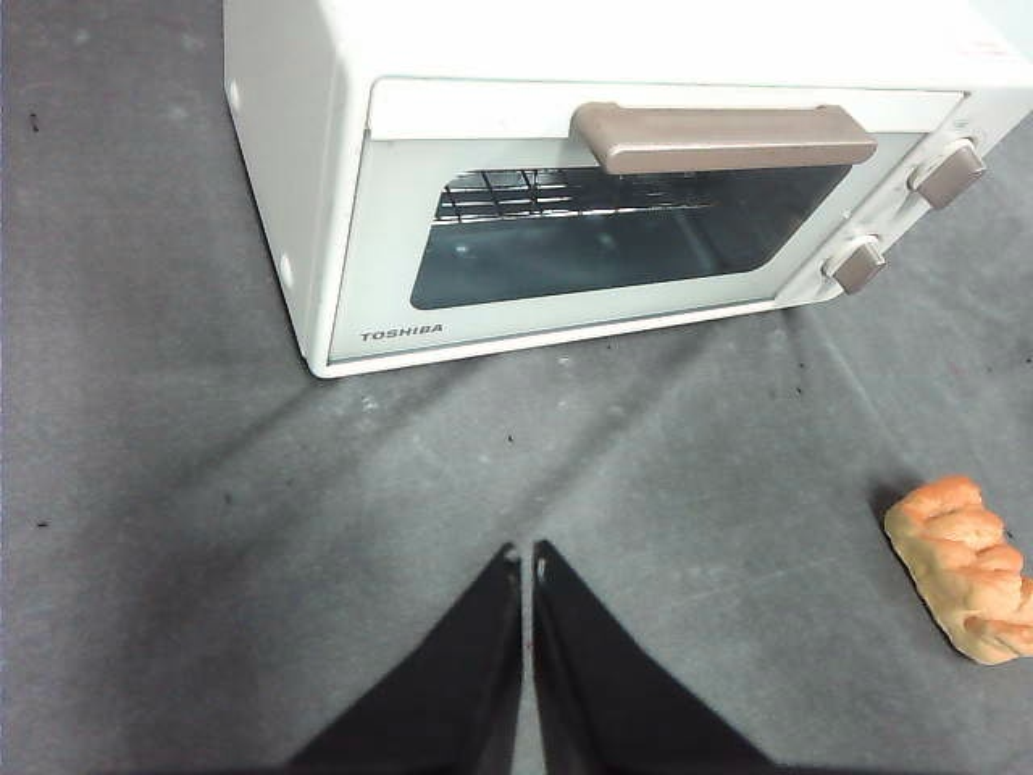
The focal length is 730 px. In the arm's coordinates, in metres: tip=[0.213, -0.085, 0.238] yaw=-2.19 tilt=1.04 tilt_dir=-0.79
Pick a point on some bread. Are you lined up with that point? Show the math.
Bread: pixel (956, 552)
Going straight down, the gripper lands at: (382, 772)
Error right in the picture ≈ 0.296 m
Error up in the picture ≈ 0.117 m
Picture right, in the arm's axes = (cos(yaw), sin(yaw)) = (cos(-2.19), sin(-2.19)) = (-0.580, -0.814)
Picture up, in the arm's axes = (-sin(yaw), cos(yaw)) = (0.814, -0.580)
Move = error right · picture right + error up · picture up = 0.296 · (-0.580, -0.814) + 0.117 · (0.814, -0.580) = (-0.076, -0.309) m
Goal = tip + move = (0.213, -0.085) + (-0.076, -0.309) = (0.137, -0.394) m
Distance to move = √((-0.076)² + (-0.309)²) = 0.318 m
Lined up (within 0.02 m)? 0.318 ≥ 0.02, so no
